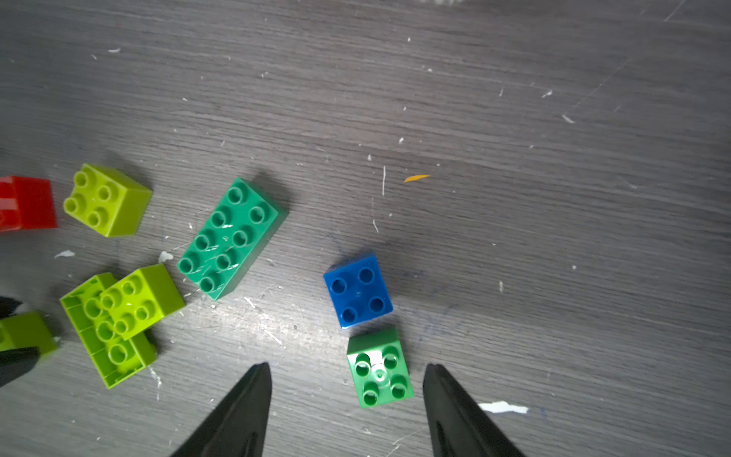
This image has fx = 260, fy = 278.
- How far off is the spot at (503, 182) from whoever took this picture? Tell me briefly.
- Its depth is about 15.1 cm.
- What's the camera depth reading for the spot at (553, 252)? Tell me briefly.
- About 15.1 cm.
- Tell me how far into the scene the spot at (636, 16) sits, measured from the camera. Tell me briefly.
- That's 14.0 cm.
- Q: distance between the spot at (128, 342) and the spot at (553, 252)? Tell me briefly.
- Best guess: 27.4 cm.
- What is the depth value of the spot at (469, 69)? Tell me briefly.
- The depth is 14.9 cm.
